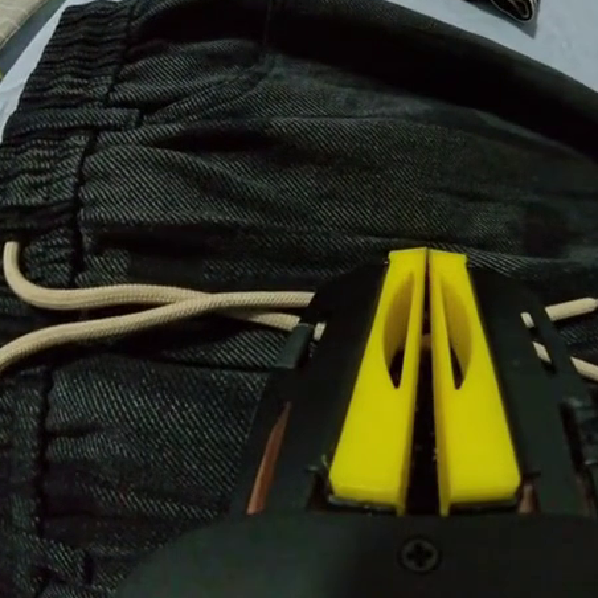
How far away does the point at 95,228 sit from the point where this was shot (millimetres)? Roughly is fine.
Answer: 149 millimeters
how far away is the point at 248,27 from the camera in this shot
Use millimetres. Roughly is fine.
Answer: 179 millimeters
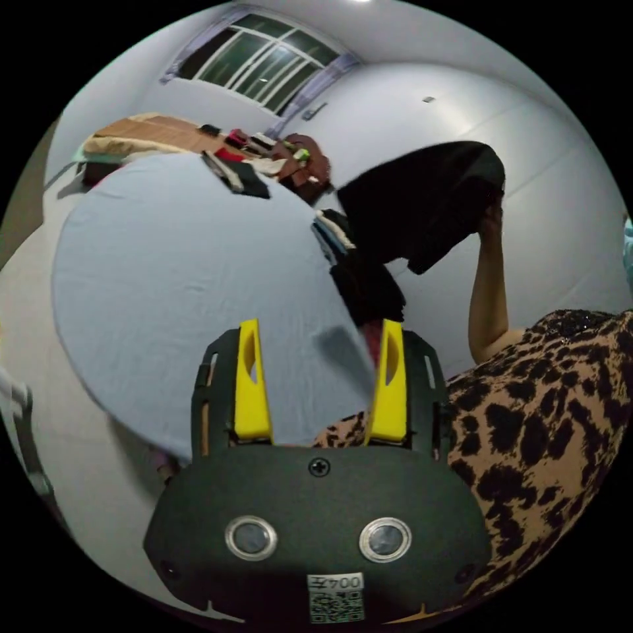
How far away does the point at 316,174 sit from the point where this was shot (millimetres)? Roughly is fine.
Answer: 1591 millimeters
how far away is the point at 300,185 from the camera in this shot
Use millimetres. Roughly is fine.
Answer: 1550 millimeters
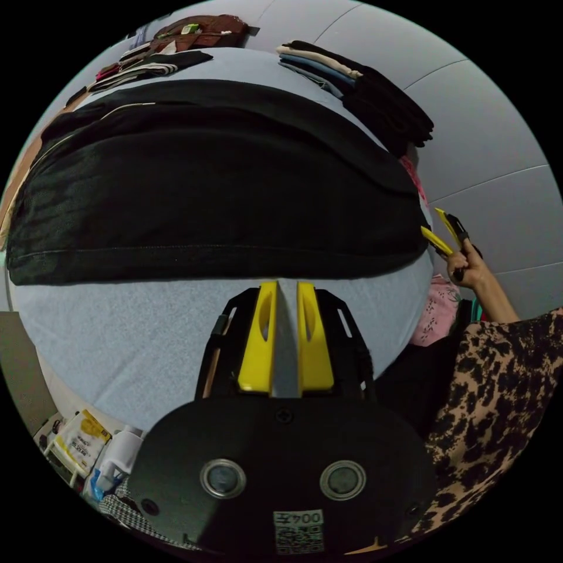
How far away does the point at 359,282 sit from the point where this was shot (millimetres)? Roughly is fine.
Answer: 204 millimeters
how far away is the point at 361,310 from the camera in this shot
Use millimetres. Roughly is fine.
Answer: 201 millimeters
